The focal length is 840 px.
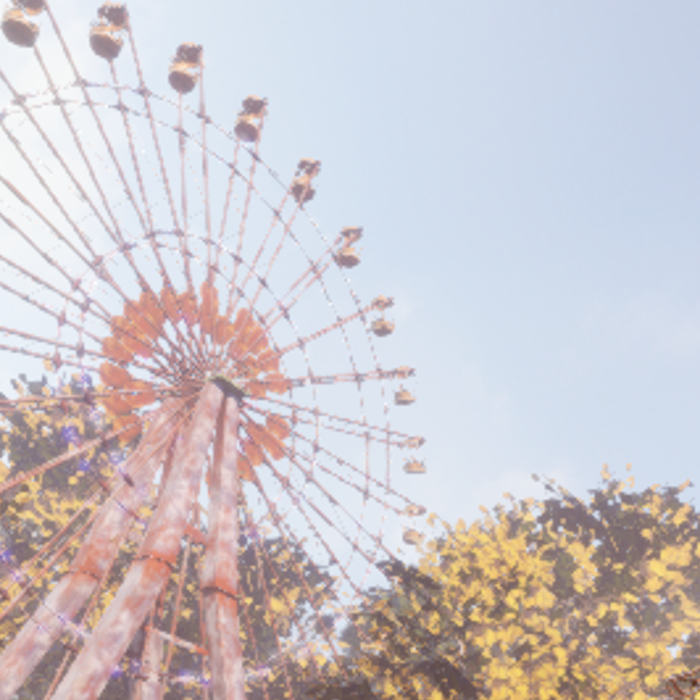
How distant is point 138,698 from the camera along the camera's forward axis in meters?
40.6

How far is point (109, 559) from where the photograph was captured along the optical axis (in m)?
43.6

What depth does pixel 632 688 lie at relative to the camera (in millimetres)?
47597

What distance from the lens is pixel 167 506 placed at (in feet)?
135

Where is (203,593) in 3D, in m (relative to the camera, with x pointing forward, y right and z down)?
(41.66, -7.49, 12.76)

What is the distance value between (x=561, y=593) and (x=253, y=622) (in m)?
26.5

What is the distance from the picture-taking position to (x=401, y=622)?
40307 millimetres

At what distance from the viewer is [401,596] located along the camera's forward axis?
125 feet

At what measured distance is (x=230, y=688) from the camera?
129 ft

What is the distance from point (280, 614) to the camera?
74862mm

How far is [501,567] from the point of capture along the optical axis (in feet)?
121

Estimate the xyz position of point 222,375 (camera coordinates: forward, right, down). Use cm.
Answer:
(4707, -694, 194)

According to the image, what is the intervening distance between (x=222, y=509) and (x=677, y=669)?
97.2 ft

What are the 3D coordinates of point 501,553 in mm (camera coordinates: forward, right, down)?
(38239, 7133, 9849)
